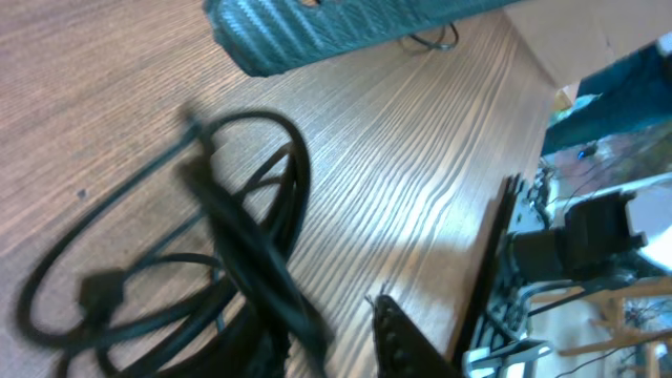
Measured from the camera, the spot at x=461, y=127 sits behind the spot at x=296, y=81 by 14 cm.
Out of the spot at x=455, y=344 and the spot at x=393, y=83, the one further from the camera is the spot at x=393, y=83.
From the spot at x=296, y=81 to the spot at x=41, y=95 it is 21 cm.
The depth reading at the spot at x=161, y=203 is 25 cm.
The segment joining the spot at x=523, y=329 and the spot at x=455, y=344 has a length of 10 cm.
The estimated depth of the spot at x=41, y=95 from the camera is 23 cm.
